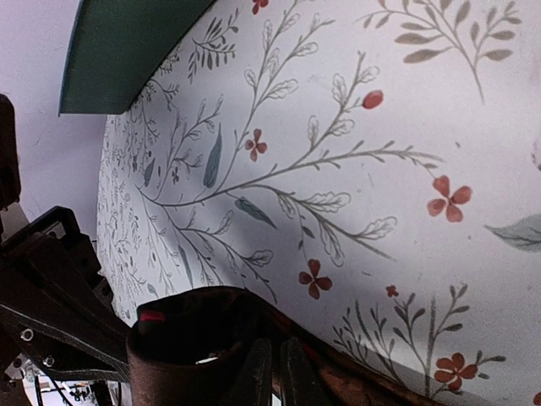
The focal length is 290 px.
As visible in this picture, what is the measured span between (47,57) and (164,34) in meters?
0.376

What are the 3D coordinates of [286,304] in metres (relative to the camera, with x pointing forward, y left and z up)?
(0.111, -0.006, -0.041)

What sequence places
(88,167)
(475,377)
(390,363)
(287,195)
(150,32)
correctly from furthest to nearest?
(88,167)
(150,32)
(287,195)
(390,363)
(475,377)

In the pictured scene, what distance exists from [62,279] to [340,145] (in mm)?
123

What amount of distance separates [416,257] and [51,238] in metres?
0.153

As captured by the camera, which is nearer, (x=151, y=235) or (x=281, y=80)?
(x=281, y=80)

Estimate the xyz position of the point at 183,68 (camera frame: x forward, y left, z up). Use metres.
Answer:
(0.187, 0.065, 0.096)

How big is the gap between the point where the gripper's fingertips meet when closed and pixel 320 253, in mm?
38

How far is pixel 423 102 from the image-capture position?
0.071m

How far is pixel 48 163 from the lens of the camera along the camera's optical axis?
421 millimetres

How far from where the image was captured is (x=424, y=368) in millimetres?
68

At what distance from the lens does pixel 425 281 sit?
0.233 feet

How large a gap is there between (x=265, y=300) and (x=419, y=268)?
0.070m

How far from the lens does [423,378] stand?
68 mm

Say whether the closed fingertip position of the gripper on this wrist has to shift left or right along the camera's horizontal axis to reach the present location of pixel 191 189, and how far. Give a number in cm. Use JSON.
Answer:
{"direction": "left", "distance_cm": 5.0}

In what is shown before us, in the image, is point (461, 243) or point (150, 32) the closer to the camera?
point (461, 243)

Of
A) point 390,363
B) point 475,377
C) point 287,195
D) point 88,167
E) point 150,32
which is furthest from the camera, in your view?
point 88,167

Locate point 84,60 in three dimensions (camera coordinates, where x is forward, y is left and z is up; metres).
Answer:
(0.177, 0.149, 0.112)

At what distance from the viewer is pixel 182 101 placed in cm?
18.5

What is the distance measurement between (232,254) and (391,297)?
0.267ft

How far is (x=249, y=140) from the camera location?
129mm

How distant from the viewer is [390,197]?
8.0 cm

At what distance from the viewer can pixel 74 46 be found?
0.155 meters

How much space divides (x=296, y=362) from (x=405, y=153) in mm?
68

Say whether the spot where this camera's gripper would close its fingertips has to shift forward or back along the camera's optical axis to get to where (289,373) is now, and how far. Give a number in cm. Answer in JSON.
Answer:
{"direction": "back", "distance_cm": 2.4}

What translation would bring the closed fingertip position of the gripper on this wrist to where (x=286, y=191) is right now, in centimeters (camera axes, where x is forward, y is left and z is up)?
(1.8, -0.4, 5.6)

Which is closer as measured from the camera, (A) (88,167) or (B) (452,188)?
(B) (452,188)
